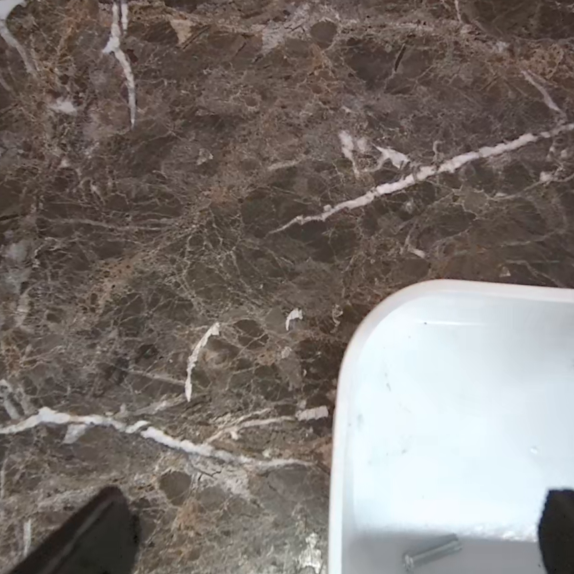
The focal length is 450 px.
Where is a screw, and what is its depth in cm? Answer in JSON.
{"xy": [417, 557], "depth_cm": 24.2}
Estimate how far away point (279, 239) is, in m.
0.26
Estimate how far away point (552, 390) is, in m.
0.26
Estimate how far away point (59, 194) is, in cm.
25.0
